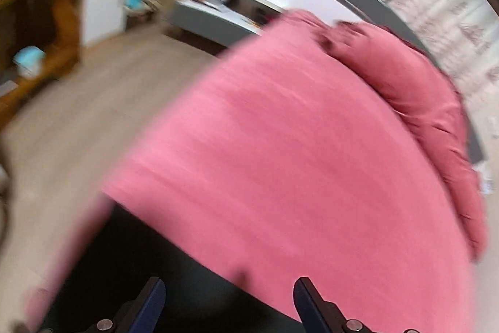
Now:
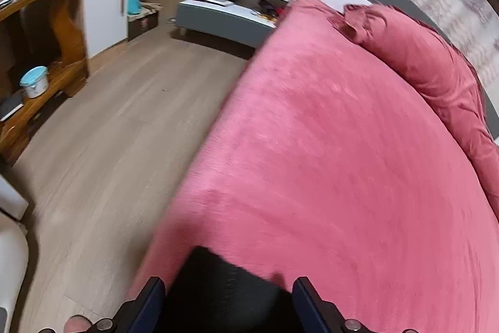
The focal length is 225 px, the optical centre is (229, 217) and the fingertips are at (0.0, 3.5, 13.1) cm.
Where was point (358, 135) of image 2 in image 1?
[296, 134]
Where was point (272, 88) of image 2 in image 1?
[217, 88]
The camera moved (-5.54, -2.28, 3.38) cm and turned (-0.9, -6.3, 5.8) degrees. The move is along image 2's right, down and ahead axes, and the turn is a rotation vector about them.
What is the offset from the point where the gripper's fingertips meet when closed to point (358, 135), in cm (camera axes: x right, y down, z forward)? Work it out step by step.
Same point in image 1: (296, 134)
Lens distortion: too large to triangulate
Estimated depth ~ 23.7 cm
Right of the camera ~ 16.3 cm
Down from the camera ~ -10.5 cm
Offset = (right, down, depth) - fingertips = (16.3, -10.5, 23.7) - (0.0, 3.5, 13.1) = (16.3, -14.0, 10.6) cm
Between the fingers? no
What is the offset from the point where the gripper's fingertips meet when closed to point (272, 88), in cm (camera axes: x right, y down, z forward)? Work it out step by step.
Same point in image 1: (217, 88)
Lens distortion: too large to triangulate
Estimated depth ~ 23.8 cm
Right of the camera ~ 5.2 cm
Down from the camera ~ -15.7 cm
Offset = (right, down, depth) - fingertips = (5.2, -15.7, 23.8) - (0.0, 3.5, 13.1) = (5.2, -19.2, 10.7) cm
Between the fingers? no
